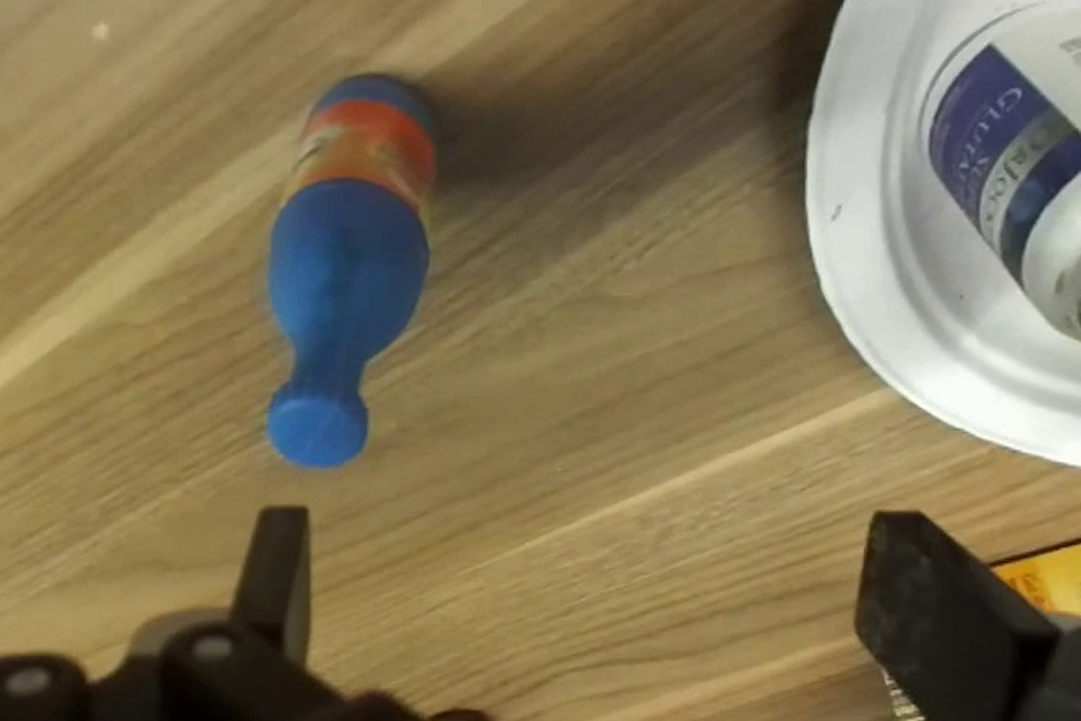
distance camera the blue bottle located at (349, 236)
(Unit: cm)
20
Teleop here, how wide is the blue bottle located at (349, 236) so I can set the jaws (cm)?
3
